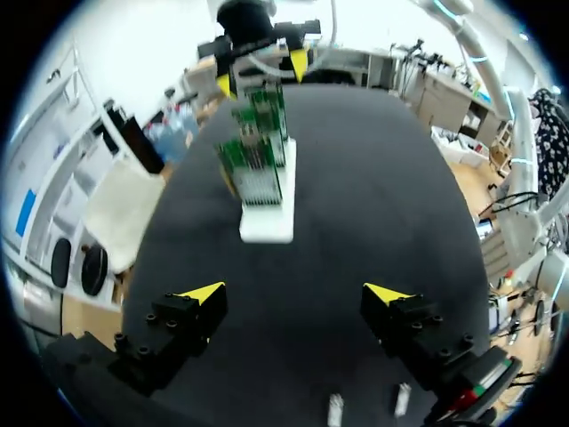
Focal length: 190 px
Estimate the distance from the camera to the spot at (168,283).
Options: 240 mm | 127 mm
240 mm
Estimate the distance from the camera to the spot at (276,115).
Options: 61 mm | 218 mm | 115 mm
218 mm
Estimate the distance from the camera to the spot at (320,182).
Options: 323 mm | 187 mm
323 mm
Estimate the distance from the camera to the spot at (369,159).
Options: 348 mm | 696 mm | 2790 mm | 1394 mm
348 mm
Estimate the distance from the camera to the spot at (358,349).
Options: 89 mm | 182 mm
182 mm
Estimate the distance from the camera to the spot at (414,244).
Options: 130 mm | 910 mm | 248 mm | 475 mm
248 mm
